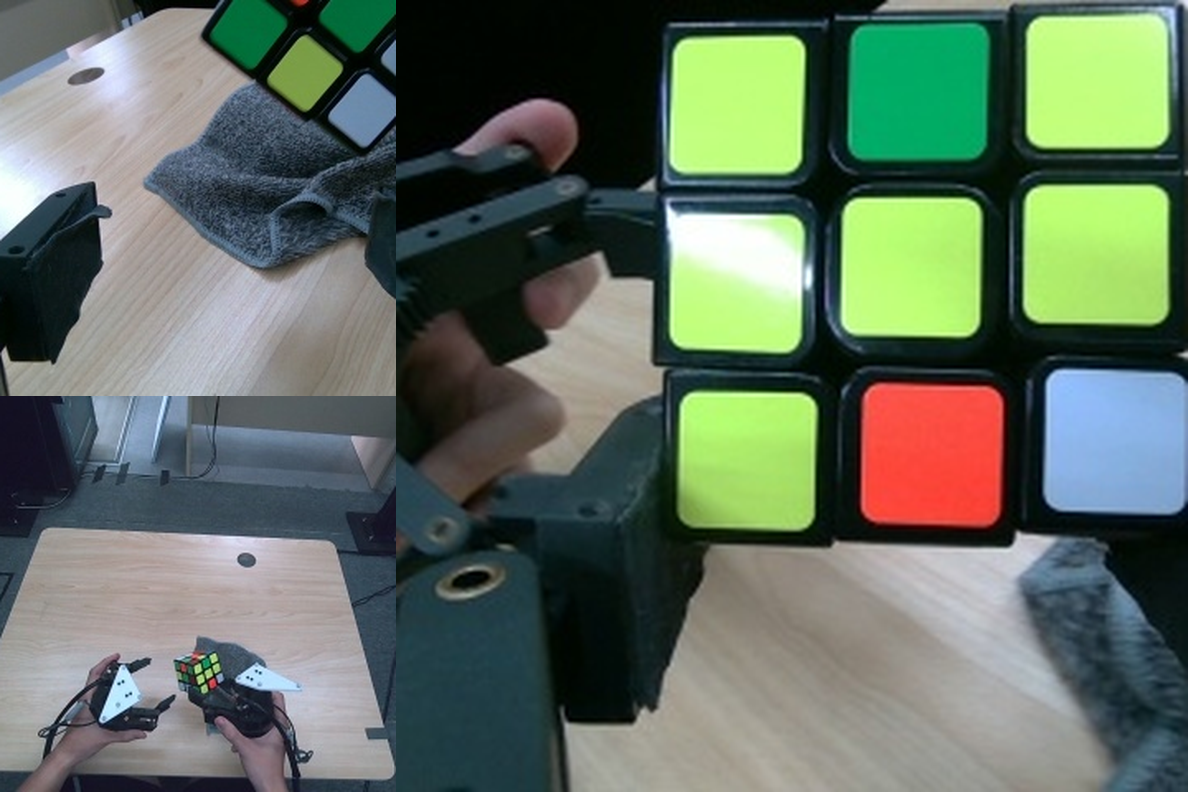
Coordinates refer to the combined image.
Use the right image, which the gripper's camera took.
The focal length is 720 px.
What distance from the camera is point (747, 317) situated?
80 millimetres

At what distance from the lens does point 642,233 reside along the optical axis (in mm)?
179

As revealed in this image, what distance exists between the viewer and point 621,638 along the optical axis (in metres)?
0.07

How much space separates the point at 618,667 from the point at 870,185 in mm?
56

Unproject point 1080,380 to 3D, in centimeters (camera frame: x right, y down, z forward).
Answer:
(3.0, -0.2, 7.4)

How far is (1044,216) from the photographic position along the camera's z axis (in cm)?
7.4

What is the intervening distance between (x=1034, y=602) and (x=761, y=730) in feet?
0.28

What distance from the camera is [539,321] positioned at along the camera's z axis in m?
0.20

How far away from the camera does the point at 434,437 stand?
0.692 ft

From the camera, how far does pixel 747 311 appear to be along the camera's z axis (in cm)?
8.0

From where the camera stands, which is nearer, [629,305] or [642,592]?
[642,592]

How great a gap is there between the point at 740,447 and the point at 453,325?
16.1cm

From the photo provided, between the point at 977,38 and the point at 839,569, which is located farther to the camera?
the point at 839,569

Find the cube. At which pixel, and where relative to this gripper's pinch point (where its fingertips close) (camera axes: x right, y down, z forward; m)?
(925,271), offset (-0.003, -0.020, -0.035)

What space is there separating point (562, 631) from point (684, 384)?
28mm

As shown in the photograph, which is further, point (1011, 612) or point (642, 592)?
point (1011, 612)

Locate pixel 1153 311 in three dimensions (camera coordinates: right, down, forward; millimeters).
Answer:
(38, -9, 72)

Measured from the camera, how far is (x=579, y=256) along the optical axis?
188 mm
